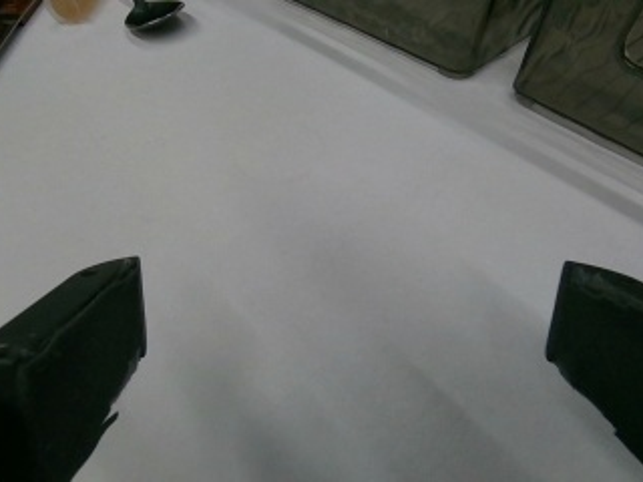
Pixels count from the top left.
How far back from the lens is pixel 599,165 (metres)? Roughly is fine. 0.18 metres
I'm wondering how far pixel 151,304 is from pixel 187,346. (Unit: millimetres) 21 millimetres
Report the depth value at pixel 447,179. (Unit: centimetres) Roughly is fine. 17 centimetres
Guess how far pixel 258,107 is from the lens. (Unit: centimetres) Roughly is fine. 21 centimetres
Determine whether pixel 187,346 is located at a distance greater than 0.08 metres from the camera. Yep
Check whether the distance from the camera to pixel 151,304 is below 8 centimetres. Nope
